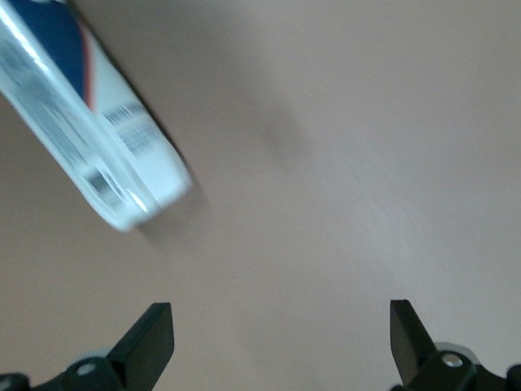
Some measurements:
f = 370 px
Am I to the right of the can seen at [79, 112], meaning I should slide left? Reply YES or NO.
YES

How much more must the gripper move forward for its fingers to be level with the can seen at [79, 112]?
10.0 centimetres

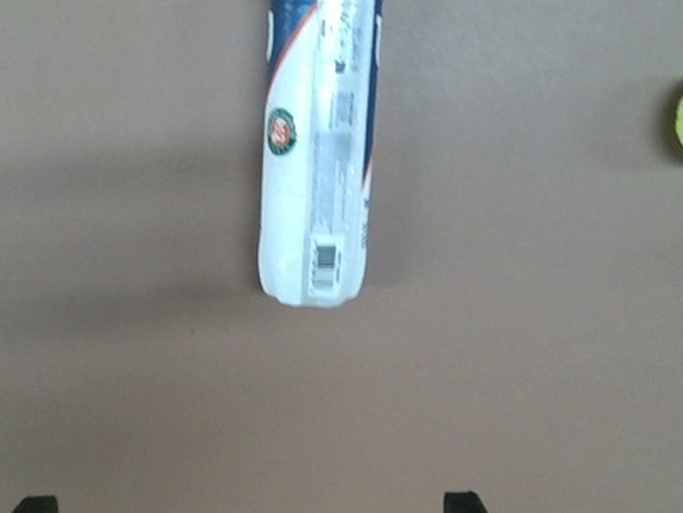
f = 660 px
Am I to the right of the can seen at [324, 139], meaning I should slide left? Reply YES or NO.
NO

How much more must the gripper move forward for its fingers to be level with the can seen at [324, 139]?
25.8 centimetres

